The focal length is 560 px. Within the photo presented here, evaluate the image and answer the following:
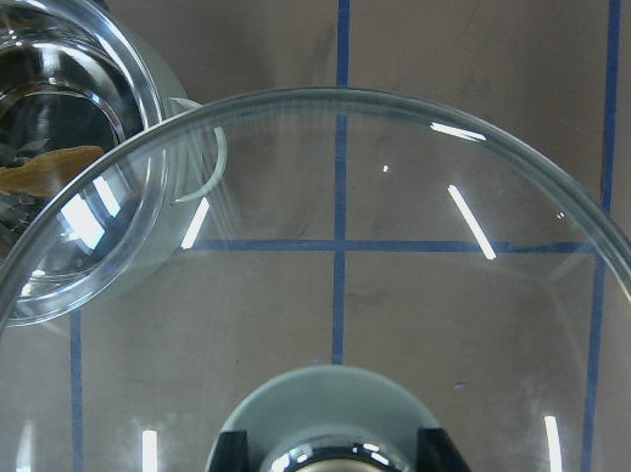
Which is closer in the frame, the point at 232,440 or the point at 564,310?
the point at 232,440

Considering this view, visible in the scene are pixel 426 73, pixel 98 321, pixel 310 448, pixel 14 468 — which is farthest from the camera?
pixel 426 73

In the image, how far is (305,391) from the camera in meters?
0.152

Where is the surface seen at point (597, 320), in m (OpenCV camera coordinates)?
(0.243, 0.073, 0.493)

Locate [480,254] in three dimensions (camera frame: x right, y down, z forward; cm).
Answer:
(14.0, 1.6, 48.5)

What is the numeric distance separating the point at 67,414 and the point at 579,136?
1.649 ft

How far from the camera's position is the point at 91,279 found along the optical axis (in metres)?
0.332

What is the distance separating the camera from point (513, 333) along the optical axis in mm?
495

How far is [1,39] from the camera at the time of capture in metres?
0.424

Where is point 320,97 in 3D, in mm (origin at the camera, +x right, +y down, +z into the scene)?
(2, -47, 192)

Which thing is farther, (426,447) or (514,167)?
(514,167)

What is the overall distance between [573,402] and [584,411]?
0.022m

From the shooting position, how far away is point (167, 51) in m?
0.494

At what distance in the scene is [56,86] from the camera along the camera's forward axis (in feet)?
1.499

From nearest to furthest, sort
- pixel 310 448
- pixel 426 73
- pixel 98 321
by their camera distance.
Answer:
pixel 310 448
pixel 98 321
pixel 426 73

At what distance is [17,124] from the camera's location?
0.461m

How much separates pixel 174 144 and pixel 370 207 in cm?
29.3

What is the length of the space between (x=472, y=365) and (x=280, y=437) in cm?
38.7

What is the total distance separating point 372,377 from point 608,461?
47.8 cm

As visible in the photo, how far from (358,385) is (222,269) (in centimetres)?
31.6

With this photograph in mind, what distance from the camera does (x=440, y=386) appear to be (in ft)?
1.637

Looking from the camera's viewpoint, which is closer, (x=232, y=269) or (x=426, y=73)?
(x=232, y=269)

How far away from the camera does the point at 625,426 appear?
0.528 m
